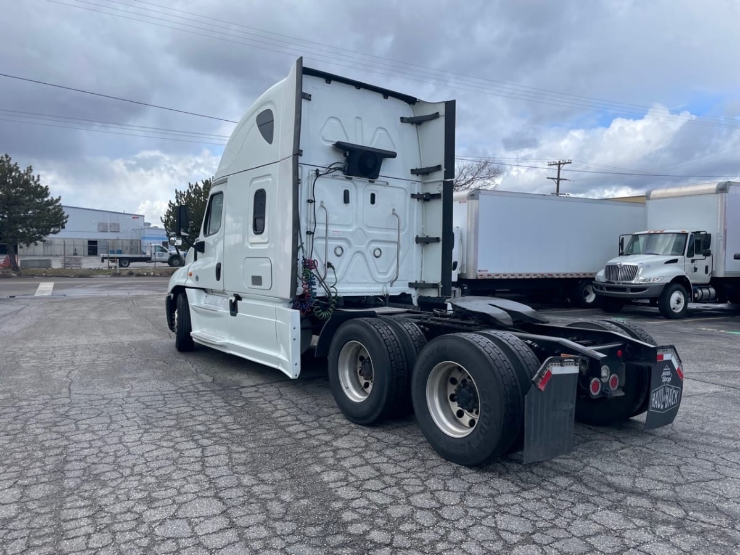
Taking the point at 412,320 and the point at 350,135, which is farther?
the point at 350,135

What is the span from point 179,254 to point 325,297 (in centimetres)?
409

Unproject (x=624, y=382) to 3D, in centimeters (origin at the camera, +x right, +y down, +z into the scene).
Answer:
(209, 86, 459)

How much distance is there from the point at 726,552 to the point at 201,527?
284 centimetres

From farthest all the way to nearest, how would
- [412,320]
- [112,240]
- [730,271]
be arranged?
[112,240] → [730,271] → [412,320]

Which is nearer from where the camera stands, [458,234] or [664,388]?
[664,388]

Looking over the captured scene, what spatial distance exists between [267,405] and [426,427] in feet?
6.79

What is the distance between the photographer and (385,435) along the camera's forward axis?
482cm

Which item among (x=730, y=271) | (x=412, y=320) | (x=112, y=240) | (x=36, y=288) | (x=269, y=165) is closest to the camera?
(x=412, y=320)

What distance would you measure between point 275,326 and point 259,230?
1160 mm

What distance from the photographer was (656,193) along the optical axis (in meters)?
17.1

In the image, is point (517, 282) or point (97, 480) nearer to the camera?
point (97, 480)

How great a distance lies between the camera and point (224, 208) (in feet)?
24.1

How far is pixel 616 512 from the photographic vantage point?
340cm

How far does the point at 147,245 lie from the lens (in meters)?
53.0

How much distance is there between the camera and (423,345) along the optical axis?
16.4 feet

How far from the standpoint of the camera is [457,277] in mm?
16203

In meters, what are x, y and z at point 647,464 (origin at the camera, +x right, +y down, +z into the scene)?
(2.08, 1.40, 4.19)

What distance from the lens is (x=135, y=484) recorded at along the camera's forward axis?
3.78 meters

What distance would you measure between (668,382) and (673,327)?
9.90 metres

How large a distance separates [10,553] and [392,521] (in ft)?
6.68

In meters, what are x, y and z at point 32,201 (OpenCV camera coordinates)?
(-23.23, -5.20, 38.44)

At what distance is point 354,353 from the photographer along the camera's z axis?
5375 mm
